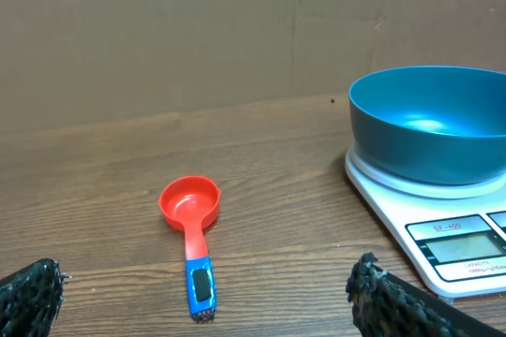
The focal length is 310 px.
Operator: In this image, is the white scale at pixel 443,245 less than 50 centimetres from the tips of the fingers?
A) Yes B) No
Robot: A) Yes
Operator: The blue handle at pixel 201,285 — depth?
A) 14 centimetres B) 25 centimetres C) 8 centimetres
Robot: B) 25 centimetres
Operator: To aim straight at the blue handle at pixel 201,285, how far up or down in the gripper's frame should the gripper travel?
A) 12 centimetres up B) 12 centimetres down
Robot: B) 12 centimetres down
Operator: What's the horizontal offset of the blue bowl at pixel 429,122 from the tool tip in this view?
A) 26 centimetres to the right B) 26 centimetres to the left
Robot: A) 26 centimetres to the right
